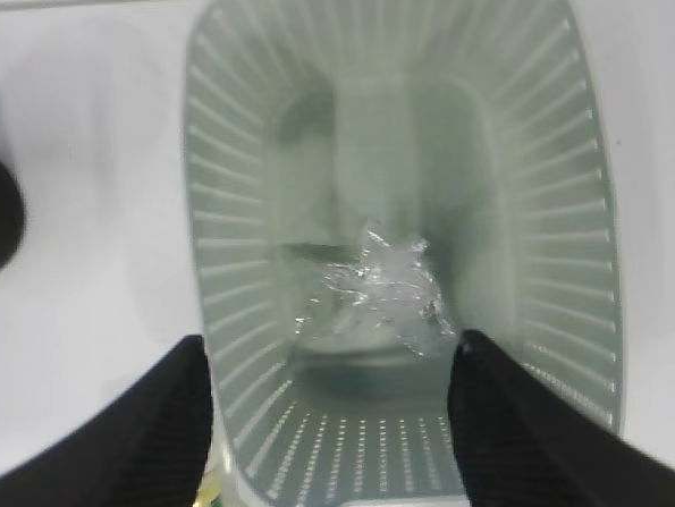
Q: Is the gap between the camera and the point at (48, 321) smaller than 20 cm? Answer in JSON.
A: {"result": false}
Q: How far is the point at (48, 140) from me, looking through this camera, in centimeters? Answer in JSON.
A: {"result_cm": 31.3}
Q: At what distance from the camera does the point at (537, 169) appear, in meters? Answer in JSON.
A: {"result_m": 0.292}
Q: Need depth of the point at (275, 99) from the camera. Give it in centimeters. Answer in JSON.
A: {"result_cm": 29.6}
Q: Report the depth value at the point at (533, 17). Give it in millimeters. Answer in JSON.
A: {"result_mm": 275}
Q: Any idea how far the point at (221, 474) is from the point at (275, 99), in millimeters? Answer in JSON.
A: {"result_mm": 206}
